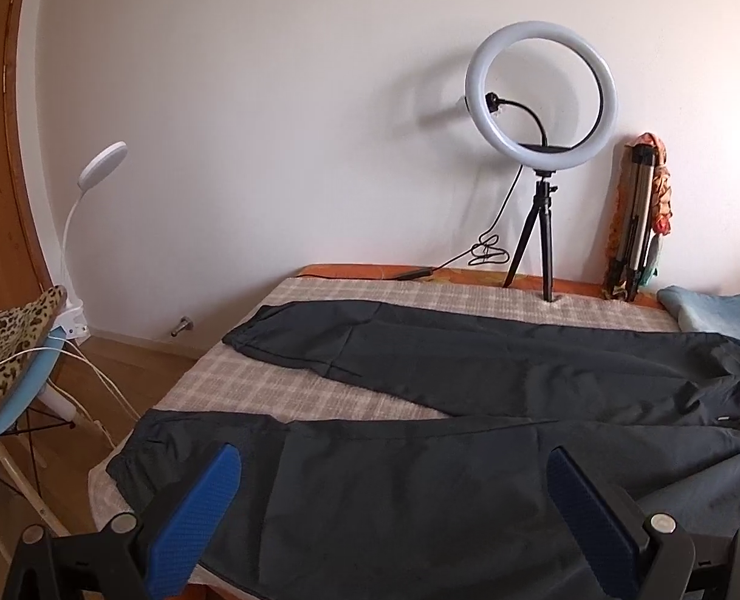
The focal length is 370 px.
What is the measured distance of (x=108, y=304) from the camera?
1184 mm

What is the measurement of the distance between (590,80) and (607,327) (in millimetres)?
454

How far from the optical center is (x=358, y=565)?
0.749 ft

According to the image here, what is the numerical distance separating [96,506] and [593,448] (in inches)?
22.45

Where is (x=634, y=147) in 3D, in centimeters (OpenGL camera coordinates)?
(47.8, 29.6, -51.6)

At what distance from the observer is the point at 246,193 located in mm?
810

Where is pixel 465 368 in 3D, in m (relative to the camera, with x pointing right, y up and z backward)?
(0.116, -0.083, -0.439)

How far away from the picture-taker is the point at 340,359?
47.4 cm

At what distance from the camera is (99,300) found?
1.199m

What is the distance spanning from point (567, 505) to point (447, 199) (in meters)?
0.671

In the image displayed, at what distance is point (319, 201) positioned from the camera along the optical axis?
77.2cm

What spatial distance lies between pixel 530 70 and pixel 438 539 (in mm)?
715

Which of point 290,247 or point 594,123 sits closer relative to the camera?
point 594,123

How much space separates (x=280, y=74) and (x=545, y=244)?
2.032ft

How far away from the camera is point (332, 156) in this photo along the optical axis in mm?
720

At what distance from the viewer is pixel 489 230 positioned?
2.284 feet

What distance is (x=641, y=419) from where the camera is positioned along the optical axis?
0.339 metres

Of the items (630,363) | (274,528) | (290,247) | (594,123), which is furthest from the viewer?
(290,247)

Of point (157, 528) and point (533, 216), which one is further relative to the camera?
point (533, 216)

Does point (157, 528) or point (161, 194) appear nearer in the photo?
point (157, 528)

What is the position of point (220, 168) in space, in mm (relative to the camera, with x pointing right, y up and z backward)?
(-354, 317, -796)

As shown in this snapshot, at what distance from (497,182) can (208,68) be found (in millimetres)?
692

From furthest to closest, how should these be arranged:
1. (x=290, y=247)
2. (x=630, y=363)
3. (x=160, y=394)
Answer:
(x=160, y=394) → (x=290, y=247) → (x=630, y=363)
